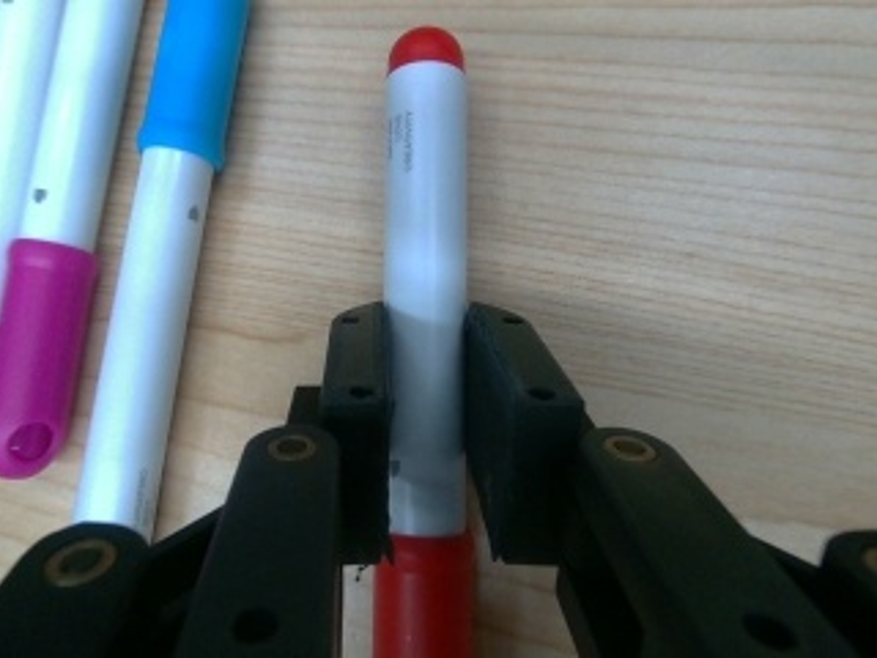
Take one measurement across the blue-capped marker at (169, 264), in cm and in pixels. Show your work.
Real size ≈ 1.4 cm
Endpoints: (124, 257), (194, 269)
Size in the image = √((194 − 124)² + (269 − 257)²) = 71 px
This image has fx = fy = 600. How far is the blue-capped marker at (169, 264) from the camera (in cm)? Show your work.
Distance from the camera = focal length × real size / size in the image = 600 × 1.4 / 71 = 11.8 cm
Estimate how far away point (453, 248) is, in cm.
9.3
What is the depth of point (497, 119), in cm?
12.3
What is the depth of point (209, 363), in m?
0.126
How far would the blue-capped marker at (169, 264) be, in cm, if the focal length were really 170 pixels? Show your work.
Distance from the camera = focal length × real size / size in the image = 170 × 1.4 / 71 = 3.4 cm
